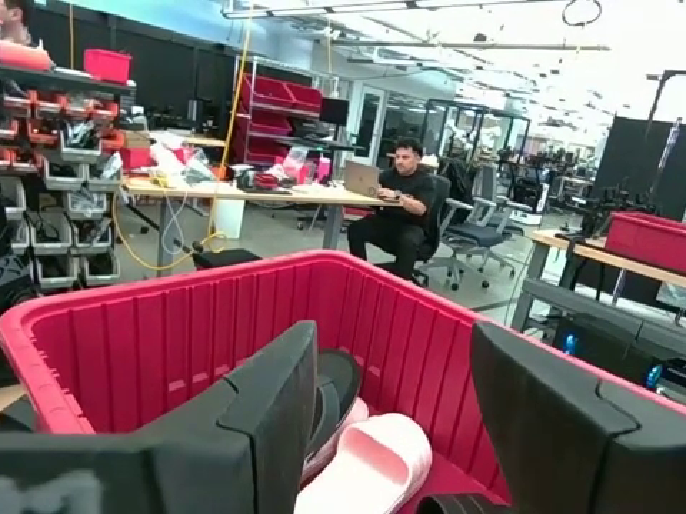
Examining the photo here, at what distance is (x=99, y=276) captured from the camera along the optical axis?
222.7 cm

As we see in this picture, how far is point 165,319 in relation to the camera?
52.5 centimetres

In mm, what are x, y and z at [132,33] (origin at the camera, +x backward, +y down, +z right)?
(-4550, -2211, -2082)

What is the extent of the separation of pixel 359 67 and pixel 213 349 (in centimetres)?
620.6

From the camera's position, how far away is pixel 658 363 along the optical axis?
2.139m

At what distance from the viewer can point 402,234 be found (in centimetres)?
344.0

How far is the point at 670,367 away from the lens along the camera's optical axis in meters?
2.219

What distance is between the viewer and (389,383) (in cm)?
64.7

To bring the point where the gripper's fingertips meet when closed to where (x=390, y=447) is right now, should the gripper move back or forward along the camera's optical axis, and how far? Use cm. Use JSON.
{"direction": "forward", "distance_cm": 40.5}

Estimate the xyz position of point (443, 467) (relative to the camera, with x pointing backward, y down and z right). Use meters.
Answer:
(-0.577, 0.267, 0.128)

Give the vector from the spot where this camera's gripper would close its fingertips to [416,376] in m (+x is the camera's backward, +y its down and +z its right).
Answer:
(-0.503, 0.140, 0.086)

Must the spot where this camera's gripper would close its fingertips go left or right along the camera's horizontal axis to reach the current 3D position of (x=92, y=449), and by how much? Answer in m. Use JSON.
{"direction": "left", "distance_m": 0.031}

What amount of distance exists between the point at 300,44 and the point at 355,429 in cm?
625.7

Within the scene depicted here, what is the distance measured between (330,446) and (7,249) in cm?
47.1

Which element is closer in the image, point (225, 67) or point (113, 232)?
point (113, 232)

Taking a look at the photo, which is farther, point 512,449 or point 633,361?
point 633,361

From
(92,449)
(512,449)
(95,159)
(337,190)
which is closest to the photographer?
(92,449)

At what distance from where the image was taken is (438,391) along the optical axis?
589mm

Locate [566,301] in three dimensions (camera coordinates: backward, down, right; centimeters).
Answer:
(-248.5, 24.6, 122.0)

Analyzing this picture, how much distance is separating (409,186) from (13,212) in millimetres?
2391

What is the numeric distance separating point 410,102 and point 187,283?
5924 millimetres

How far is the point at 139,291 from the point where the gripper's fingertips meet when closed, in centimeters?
45.4

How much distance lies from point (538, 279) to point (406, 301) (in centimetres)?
224.4

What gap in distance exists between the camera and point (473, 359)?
0.103 m

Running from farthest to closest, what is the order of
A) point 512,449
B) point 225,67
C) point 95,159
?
point 225,67, point 95,159, point 512,449

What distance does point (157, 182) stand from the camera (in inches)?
94.36

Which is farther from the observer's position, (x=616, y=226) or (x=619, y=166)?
(x=619, y=166)
